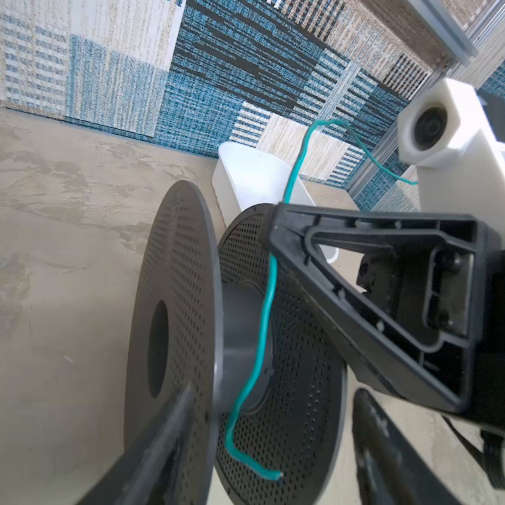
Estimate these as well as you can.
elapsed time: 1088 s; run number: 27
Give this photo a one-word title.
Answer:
Spool
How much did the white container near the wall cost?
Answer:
The photo doesn't show what the white container cost, so I can't tell.
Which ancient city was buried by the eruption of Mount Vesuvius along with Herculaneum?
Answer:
Pompeii
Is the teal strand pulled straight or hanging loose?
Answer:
Loose and curved
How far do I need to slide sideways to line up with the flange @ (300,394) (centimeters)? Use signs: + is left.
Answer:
-1.6
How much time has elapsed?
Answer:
The elapsed time is 1088 seconds.
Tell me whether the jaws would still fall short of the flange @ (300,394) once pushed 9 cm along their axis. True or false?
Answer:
False
